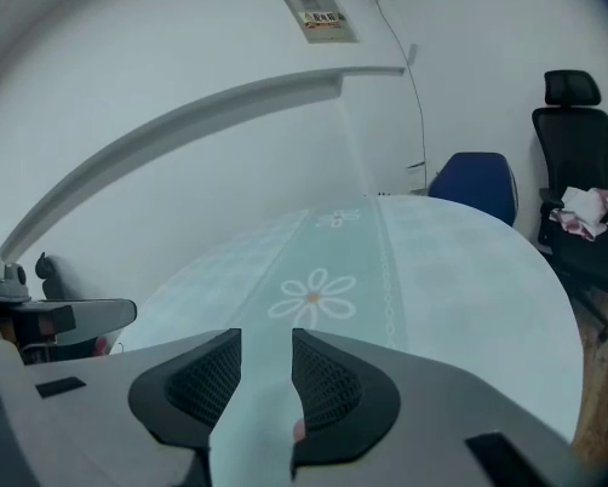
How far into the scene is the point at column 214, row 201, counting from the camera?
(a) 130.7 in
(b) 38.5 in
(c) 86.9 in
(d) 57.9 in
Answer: (b)
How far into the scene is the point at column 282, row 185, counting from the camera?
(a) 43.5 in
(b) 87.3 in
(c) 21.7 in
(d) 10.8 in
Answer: (a)
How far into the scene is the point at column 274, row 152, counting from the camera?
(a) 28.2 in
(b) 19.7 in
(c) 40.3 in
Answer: (c)
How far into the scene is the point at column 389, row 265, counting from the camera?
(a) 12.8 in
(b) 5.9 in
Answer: (a)
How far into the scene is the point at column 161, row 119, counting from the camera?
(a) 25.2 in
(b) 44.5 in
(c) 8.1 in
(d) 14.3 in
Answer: (a)
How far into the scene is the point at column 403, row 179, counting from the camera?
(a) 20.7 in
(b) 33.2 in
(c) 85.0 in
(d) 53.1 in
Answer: (d)
